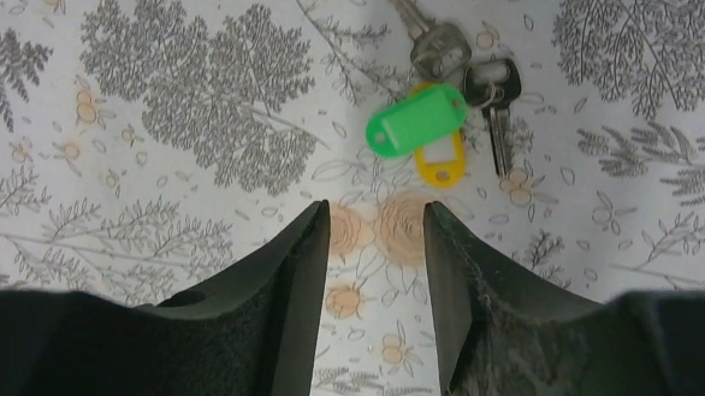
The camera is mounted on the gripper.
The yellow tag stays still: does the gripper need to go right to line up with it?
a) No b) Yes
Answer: b) Yes
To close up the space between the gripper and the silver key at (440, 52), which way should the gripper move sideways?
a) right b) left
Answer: a) right
